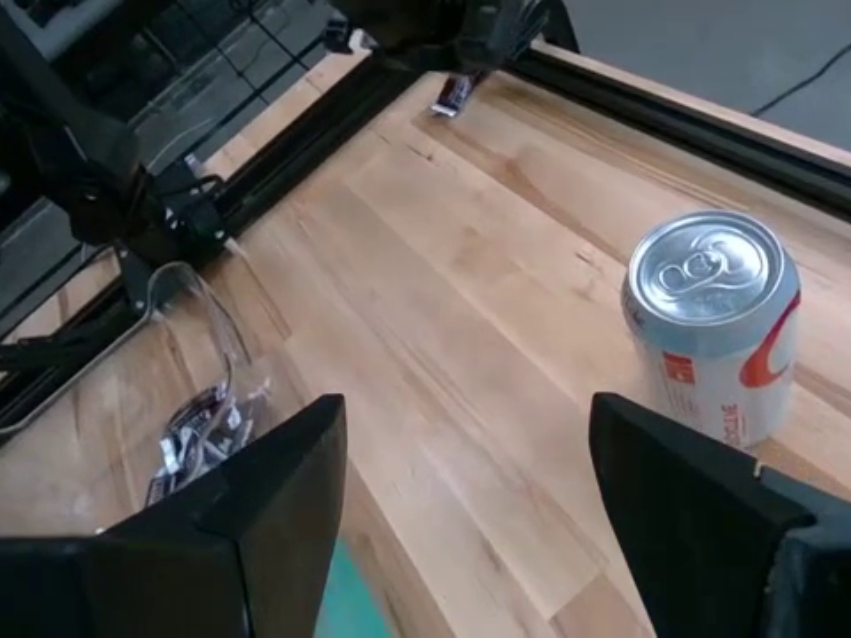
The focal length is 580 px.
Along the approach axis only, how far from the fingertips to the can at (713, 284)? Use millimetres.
109

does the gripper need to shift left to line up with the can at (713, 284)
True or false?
False.

